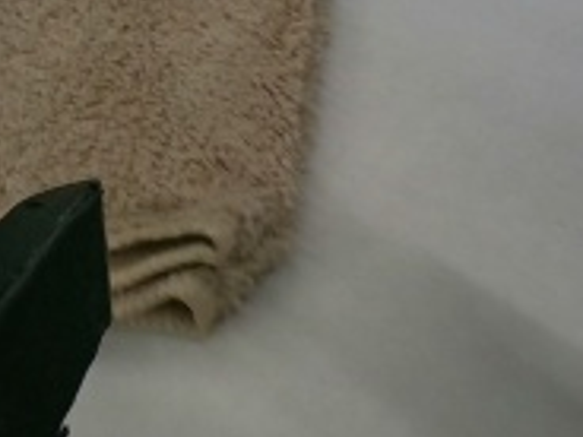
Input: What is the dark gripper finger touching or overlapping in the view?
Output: It overlaps the folded edge of a tan, fuzzy fabric; a firm grip isn't clear
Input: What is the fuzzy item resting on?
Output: The fuzzy tan item is resting on a pale, plain surface.
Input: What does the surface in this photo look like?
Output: A plain, pale grey-white surface
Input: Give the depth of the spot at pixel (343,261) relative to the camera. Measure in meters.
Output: 0.149
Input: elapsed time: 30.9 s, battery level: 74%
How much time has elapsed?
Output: 30.9 s
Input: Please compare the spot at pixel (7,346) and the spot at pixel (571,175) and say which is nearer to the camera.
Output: spot at pixel (7,346)
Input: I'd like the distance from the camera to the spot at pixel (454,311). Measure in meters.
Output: 0.139
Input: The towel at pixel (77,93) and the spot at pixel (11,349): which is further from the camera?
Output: towel at pixel (77,93)
